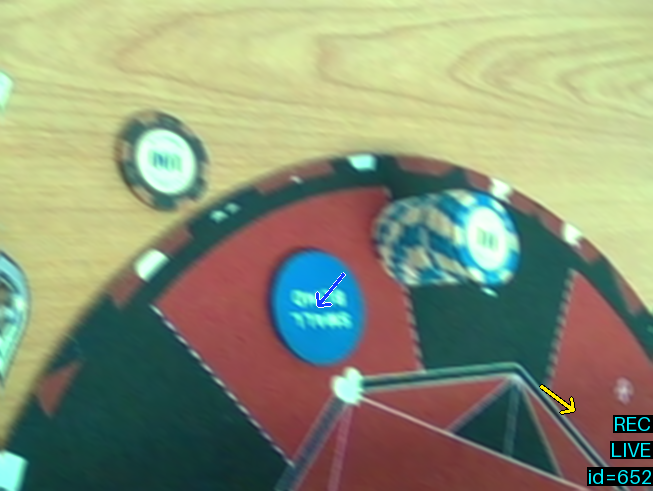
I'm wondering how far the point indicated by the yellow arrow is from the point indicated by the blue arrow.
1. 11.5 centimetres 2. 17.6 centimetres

2

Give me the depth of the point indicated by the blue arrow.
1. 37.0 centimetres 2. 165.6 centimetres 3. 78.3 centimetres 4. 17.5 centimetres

1

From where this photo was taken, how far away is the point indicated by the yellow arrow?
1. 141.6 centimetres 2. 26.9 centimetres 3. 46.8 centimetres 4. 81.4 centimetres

3

